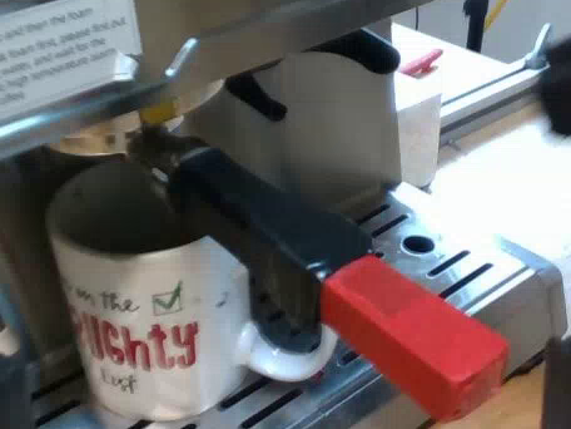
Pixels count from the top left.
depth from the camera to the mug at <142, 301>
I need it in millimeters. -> 291
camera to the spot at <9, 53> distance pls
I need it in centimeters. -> 18.6
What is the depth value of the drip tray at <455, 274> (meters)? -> 0.415
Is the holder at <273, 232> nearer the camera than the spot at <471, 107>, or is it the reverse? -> holder at <273, 232>
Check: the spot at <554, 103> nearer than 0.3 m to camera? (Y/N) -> Y.
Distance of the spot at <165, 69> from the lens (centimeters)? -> 21.8
